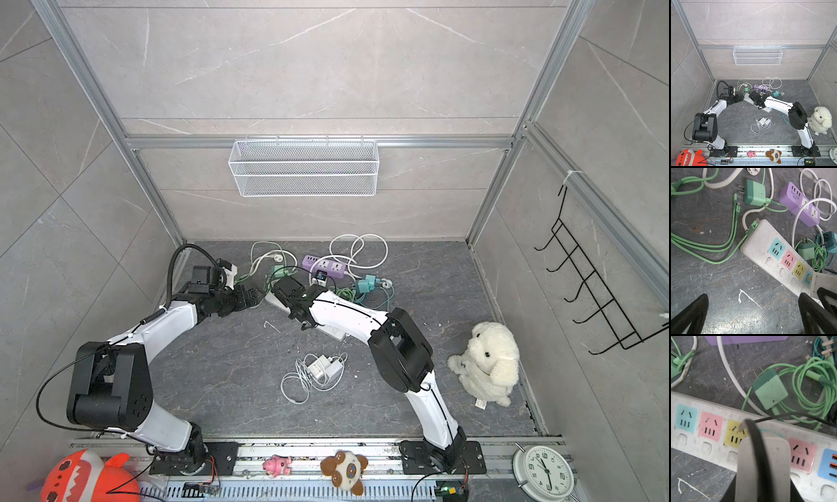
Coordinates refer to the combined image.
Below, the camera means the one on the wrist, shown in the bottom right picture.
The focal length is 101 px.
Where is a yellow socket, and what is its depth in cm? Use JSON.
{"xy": [733, 436], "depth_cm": 14.0}
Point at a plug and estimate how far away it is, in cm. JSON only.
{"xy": [770, 391], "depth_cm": 14.8}
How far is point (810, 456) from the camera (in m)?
0.122
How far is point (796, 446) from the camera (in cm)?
12.5
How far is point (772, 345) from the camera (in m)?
0.187
